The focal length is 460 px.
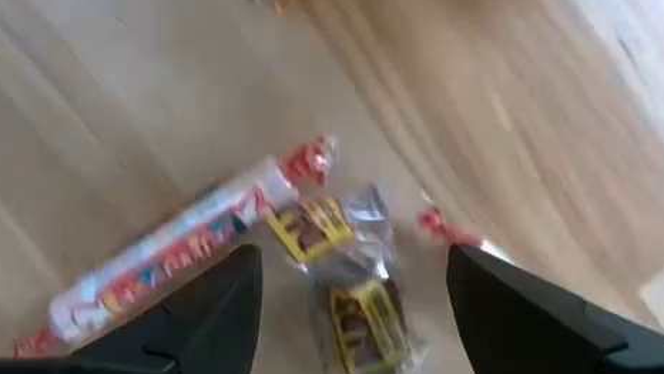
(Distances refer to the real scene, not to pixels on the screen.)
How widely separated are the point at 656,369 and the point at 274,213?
3.10 inches

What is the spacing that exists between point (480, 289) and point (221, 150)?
6.7cm

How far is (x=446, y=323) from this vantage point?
0.126 meters

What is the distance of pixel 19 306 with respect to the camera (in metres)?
0.109

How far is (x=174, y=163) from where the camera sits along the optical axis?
0.112 m

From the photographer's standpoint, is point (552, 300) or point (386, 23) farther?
point (386, 23)

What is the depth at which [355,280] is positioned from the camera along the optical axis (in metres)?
0.114

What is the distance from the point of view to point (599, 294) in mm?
132

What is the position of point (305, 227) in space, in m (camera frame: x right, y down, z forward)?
(-0.006, 0.010, 0.111)

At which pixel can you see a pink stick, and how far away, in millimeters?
[174, 269], 106 millimeters

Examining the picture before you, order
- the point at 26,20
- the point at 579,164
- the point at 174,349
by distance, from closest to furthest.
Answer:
the point at 174,349 → the point at 26,20 → the point at 579,164

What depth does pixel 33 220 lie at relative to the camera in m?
0.108

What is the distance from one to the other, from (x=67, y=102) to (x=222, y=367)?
75 millimetres

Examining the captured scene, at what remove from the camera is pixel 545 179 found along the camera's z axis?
0.127m

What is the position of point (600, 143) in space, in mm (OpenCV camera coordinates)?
(74, -12, 129)

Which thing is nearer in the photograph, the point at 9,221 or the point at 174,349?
the point at 174,349

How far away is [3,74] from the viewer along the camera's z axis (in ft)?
0.344

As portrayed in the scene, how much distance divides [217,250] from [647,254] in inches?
4.71
